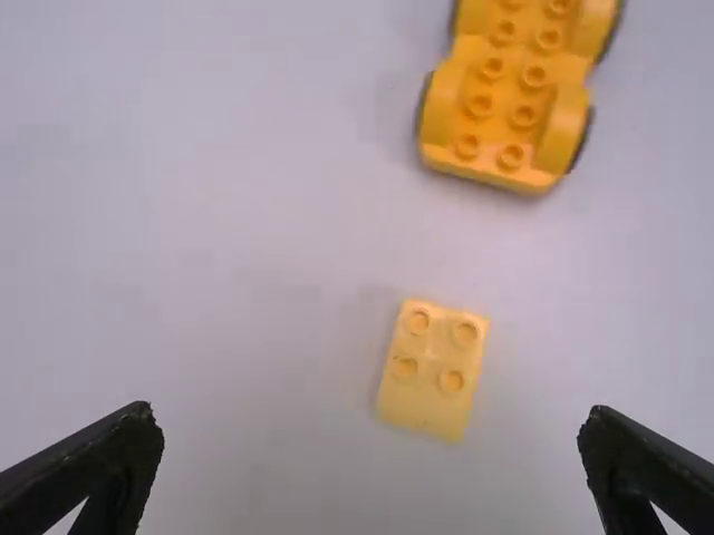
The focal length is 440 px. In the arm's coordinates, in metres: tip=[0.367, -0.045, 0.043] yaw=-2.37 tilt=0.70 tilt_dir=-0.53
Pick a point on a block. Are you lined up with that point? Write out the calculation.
Block: at (432, 369)
Going straight down, the gripper lands at: (404, 405)
Offset right in the image: about 0.009 m
Offset up in the image: about 0.012 m
Image right, in the arm's axes = (cos(yaw), sin(yaw)) = (cos(-2.37), sin(-2.37)) = (-0.717, -0.697)
Image up, in the arm's axes = (-sin(yaw), cos(yaw)) = (0.697, -0.717)
Move = offset right * image right + offset up * image up = 0.009 * (-0.717, -0.697) + 0.012 * (0.697, -0.717) = (0.002, -0.015) m
Target = tip + move = (0.367, -0.045) + (0.002, -0.015) = (0.369, -0.060) m
Distance to move = sqrt(0.002^2 + (-0.015)^2) = 0.015 m
Lined up (within 0.02 m)? 0.015 < 0.02, so yes
